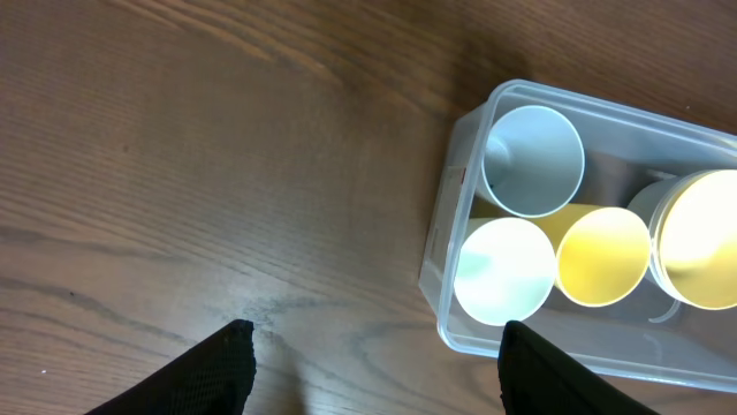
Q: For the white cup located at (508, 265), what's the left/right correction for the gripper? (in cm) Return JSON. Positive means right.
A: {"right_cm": 9.6}
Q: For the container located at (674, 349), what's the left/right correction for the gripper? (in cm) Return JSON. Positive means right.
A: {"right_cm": 30.6}
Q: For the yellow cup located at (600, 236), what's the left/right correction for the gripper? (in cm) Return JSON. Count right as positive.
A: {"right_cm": 17.2}
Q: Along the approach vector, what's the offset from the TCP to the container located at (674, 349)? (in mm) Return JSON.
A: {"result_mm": 205}
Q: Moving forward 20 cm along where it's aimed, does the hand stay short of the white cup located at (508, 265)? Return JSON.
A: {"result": false}
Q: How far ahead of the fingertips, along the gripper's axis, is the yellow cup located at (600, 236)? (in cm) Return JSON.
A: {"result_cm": 17.3}
